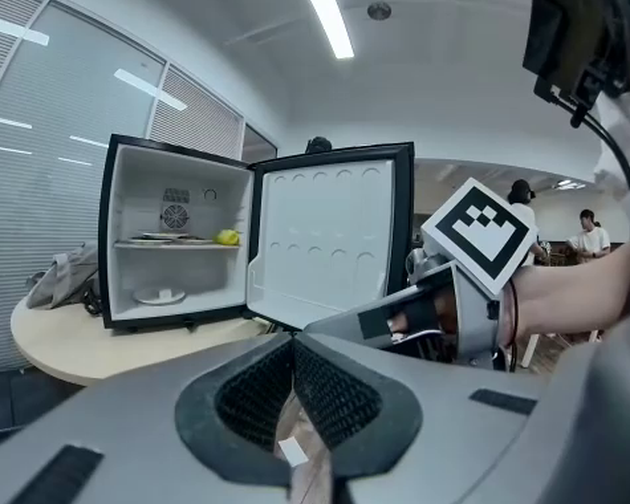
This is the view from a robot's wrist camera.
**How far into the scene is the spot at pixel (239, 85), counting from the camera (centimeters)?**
Depth: 184.9 centimetres.

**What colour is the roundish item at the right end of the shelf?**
Yellow-green

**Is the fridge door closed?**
No, the fridge door is wide open.

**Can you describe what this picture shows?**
A gripper's view of an office-like room where a small fridge stands open on a light-coloured table, with another hand-worn gripper bearing a black-and-white marker beside it and people in the background.

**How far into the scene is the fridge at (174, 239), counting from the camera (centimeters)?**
I'd say 48.0 centimetres.

